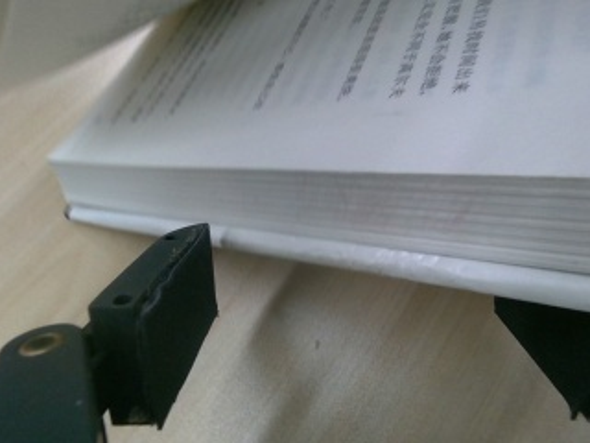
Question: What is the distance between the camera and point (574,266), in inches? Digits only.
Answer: 2.5

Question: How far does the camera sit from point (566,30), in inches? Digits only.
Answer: 2.8

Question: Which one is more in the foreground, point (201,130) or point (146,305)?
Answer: point (146,305)

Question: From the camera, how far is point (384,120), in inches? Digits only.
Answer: 3.2

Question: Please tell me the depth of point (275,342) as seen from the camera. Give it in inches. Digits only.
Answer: 5.0

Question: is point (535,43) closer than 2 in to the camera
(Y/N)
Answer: N

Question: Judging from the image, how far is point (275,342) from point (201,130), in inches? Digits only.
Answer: 2.7

